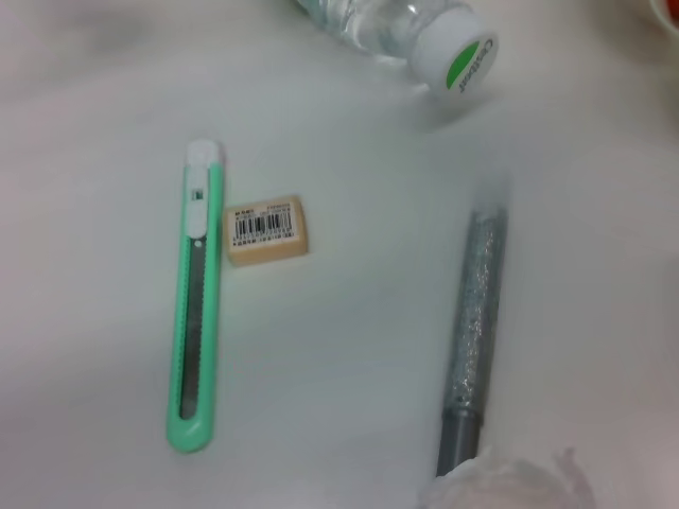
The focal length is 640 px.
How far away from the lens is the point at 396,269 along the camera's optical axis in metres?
0.25

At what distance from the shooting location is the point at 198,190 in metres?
0.27

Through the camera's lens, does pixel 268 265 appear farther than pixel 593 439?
Yes

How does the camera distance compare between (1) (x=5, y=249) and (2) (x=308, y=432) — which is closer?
(2) (x=308, y=432)

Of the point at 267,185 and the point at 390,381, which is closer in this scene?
the point at 390,381

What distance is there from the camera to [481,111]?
28.3 centimetres

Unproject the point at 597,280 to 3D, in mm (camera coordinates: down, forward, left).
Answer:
(9, 241, -93)

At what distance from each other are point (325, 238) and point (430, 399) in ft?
0.25

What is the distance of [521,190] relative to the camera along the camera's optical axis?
26.2 centimetres

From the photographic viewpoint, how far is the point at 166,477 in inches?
8.76

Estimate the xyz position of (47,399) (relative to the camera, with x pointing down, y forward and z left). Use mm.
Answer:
(53, 241, 111)

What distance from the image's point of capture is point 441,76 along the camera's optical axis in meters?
0.25

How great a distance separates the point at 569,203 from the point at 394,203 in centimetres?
7.0

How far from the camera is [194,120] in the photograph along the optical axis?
0.976ft

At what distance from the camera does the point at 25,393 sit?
0.24 m

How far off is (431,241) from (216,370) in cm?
9.7

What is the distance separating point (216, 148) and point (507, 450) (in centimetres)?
17.1

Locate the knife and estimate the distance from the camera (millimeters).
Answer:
[196, 318], 244 millimeters
